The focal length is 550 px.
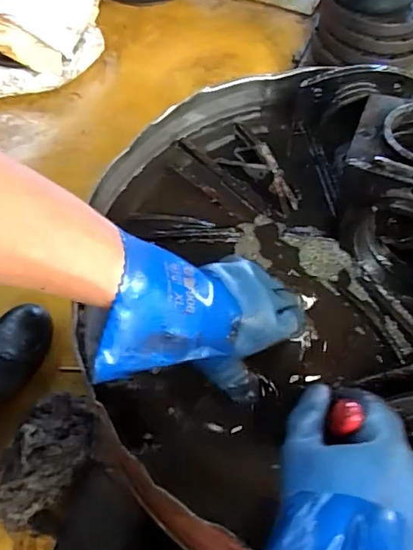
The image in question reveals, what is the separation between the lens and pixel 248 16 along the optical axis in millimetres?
1461

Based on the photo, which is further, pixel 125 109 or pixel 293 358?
pixel 125 109

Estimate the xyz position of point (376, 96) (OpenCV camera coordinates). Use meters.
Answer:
(0.208, -0.219, 0.652)

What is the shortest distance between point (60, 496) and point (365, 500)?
64.0 centimetres

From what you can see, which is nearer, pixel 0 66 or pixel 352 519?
pixel 352 519

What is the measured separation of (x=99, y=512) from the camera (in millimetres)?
817

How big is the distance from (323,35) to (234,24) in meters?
0.285

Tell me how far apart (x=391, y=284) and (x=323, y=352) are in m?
0.112

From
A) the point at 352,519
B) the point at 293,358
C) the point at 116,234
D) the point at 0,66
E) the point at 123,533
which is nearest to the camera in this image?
the point at 352,519

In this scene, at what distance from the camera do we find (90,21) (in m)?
1.383

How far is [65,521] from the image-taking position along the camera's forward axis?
825mm

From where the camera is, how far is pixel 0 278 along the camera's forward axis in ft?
1.261

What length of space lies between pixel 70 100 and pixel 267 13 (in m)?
0.590

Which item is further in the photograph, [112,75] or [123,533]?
[112,75]

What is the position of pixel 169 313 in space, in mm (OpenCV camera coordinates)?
(-28, 29, 435)

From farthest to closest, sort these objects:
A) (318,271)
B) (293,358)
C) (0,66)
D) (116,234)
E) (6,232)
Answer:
(0,66) > (318,271) > (293,358) > (116,234) > (6,232)

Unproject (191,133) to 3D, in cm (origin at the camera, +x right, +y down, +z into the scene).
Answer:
(-1.9, -18.7, 72.2)

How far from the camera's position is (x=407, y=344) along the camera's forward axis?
21.73 inches

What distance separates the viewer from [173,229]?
62.6 centimetres

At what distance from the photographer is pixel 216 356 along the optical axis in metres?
0.477

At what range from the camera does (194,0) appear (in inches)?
60.37

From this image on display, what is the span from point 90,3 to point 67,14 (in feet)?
0.250

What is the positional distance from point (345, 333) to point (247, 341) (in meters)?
0.134
